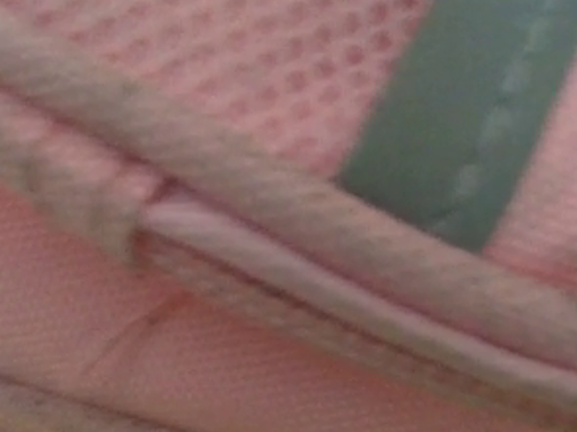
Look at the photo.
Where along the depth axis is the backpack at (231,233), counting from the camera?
Roughly 5.2 centimeters.

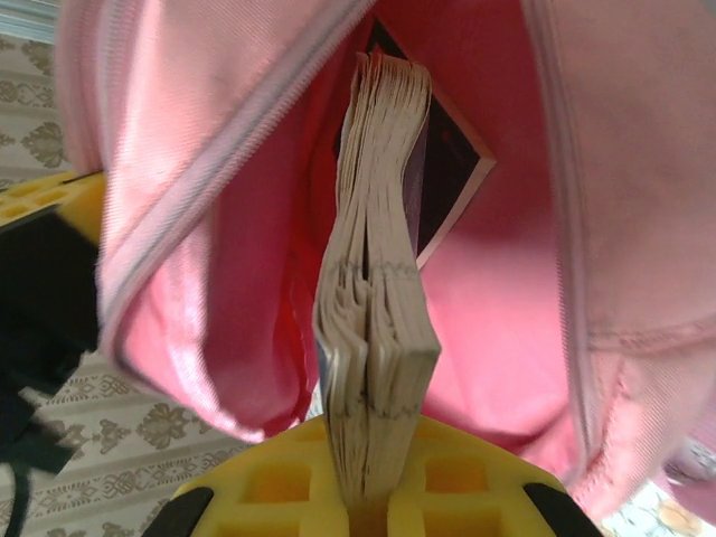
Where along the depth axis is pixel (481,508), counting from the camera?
Roughly 5.8 centimeters.

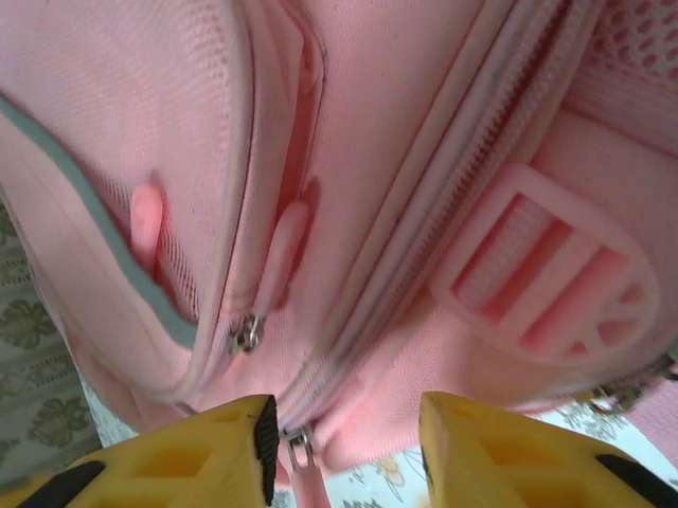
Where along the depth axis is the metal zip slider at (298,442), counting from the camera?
Roughly 12.1 centimeters.

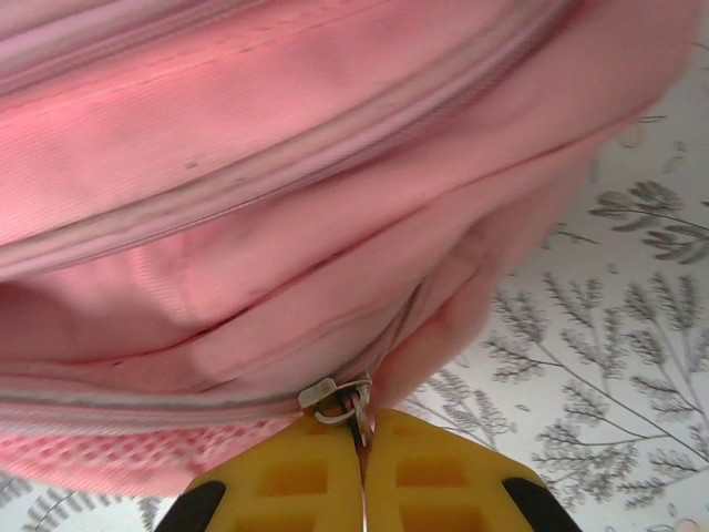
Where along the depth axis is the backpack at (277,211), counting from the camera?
Roughly 9.9 centimeters.

